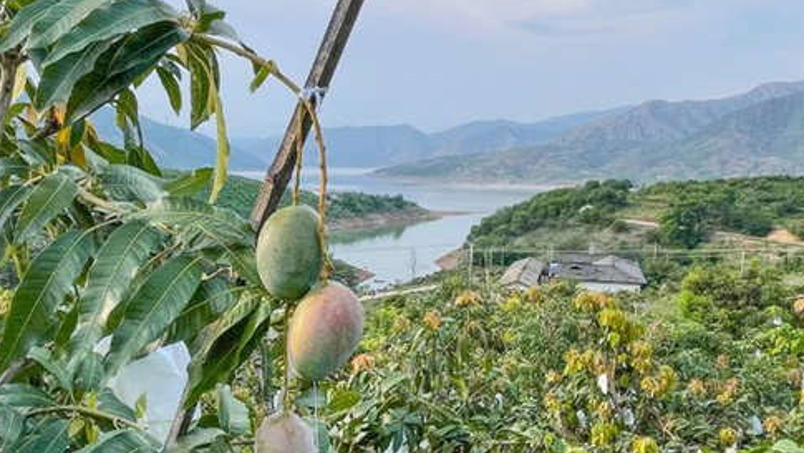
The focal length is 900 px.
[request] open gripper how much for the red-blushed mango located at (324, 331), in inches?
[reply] Approximately 3.1 in.
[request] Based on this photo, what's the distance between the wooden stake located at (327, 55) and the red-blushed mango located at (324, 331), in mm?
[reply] Close to 336 mm.
